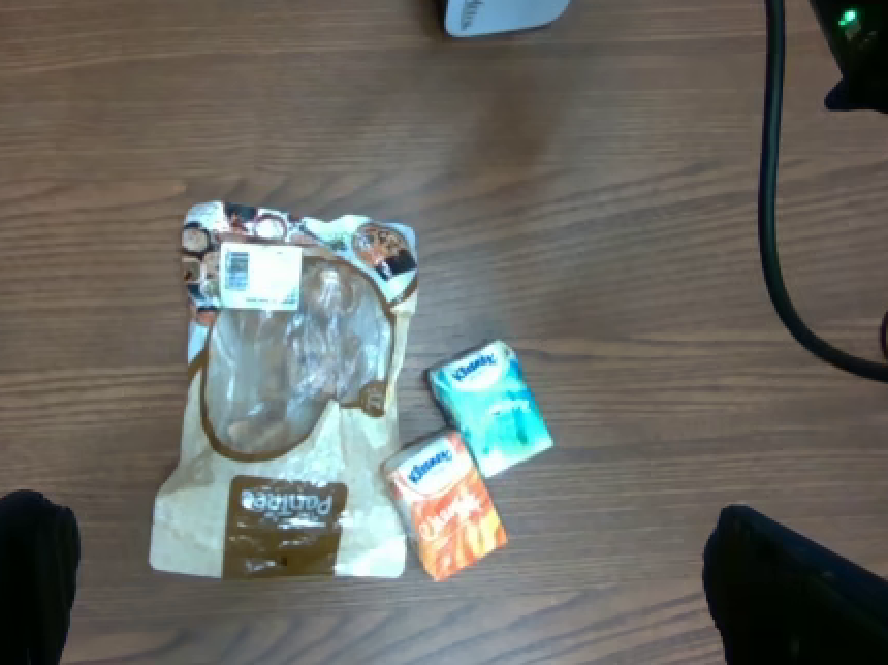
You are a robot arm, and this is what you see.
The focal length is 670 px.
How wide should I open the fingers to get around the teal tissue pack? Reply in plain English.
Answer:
Looks like 5.2 cm.
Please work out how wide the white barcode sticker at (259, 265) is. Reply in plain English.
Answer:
About 4.9 cm, judging by the image.
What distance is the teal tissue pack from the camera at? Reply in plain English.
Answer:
Close to 41.3 cm.
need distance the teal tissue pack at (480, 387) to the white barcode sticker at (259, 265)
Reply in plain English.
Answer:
15.4 cm
